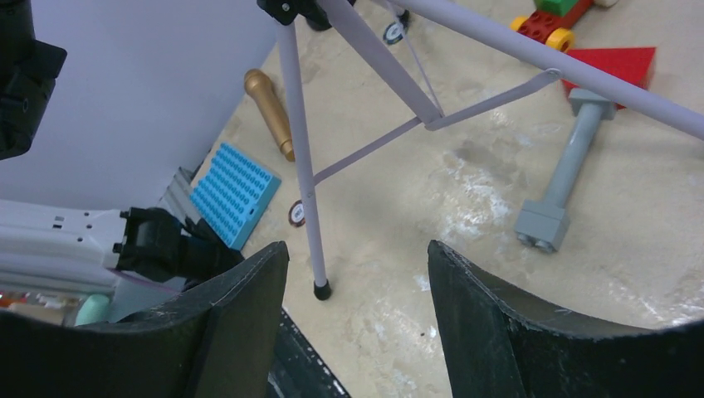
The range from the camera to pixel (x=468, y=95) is 15.8 in.
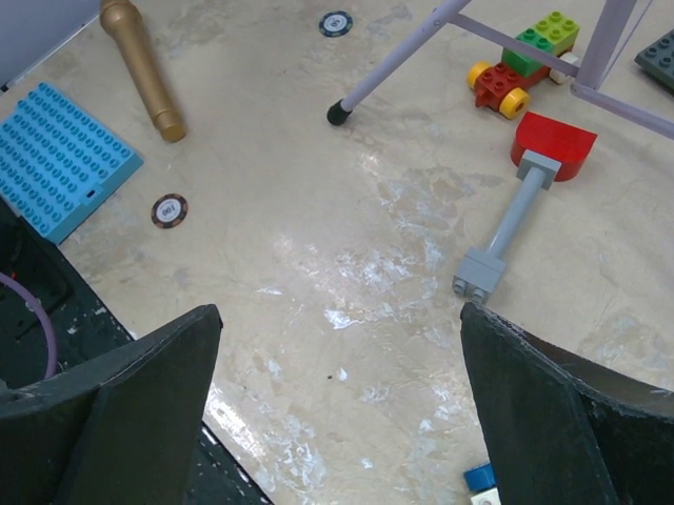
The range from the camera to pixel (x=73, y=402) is 2.8 in.
